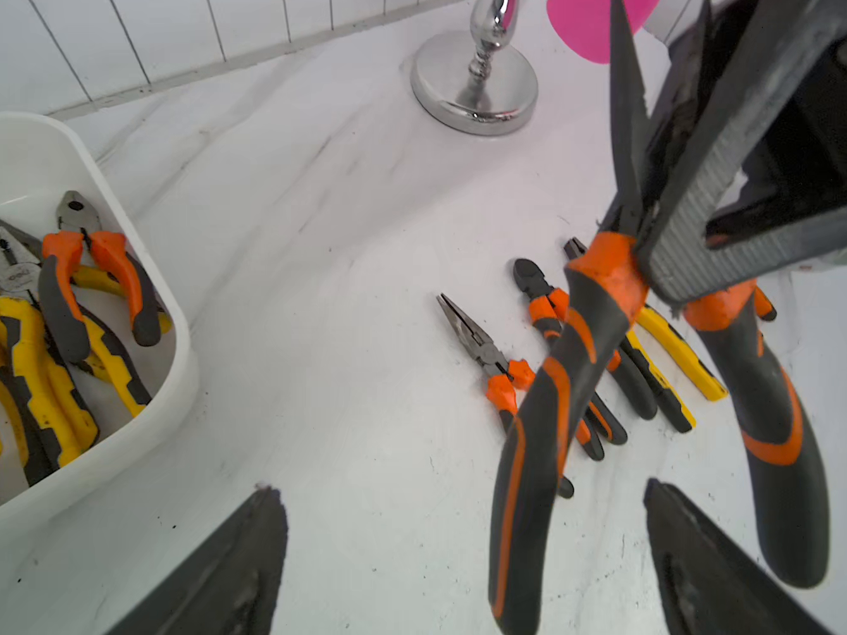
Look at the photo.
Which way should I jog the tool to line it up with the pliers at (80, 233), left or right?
left

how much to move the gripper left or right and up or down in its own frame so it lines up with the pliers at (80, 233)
left by 25.9 cm, down by 2.8 cm

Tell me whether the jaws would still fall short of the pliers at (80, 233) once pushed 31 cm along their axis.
nope

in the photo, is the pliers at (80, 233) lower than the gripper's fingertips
nope

